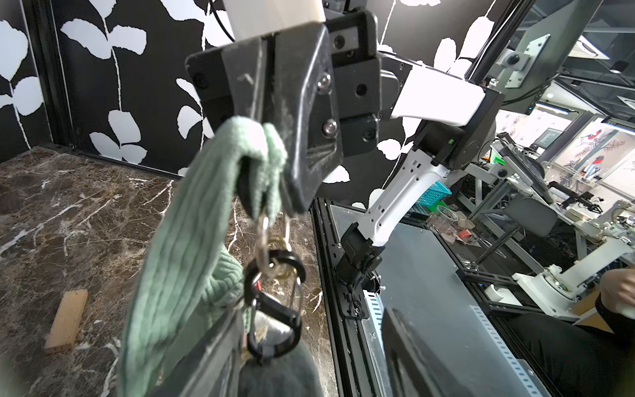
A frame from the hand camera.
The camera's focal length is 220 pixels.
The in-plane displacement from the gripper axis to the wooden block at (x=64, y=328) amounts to 33 centimetres to the left and 20 centimetres down.
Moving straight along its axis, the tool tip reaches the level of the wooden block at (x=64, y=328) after 13 centimetres.
